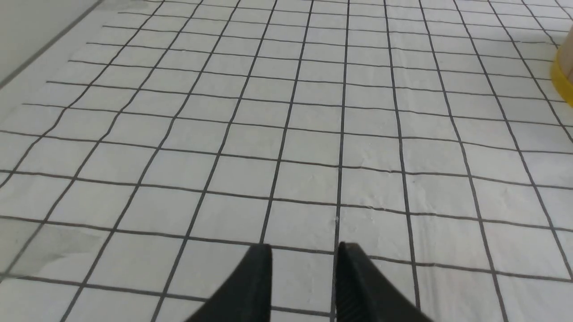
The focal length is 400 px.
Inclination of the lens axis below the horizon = 43 degrees
